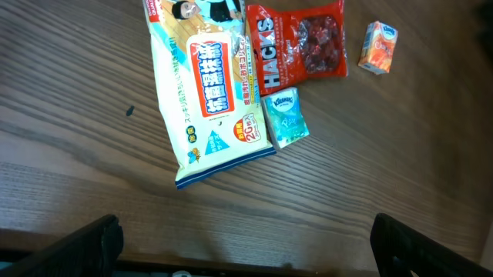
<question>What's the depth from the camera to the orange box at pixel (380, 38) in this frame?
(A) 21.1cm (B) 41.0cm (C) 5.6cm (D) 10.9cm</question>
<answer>B</answer>
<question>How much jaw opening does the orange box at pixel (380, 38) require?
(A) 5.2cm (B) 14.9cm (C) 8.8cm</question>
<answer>A</answer>
